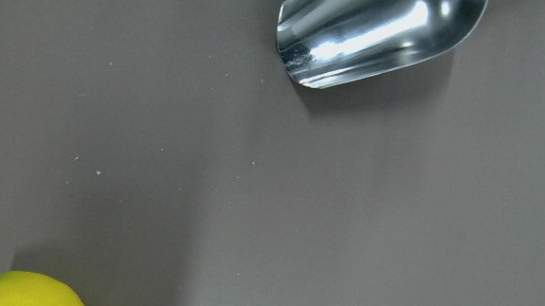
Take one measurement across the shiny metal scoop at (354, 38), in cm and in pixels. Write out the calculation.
Actual span ≈ 13.0 cm
Edges: (276, 38), (464, 38)
Span in pixels = 464 - 276 = 188 px
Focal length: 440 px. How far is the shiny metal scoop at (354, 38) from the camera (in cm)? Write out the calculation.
Distance = focal length × actual span / span in pixels = 440 × 13.0 / 188 = 30.4 cm
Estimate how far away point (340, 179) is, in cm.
33.6
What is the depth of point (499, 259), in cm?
34.1
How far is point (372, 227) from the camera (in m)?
0.338
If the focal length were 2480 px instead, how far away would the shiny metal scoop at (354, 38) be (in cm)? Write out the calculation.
Distance = focal length × actual span / span in pixels = 2480 × 13.0 / 188 = 171.5 cm
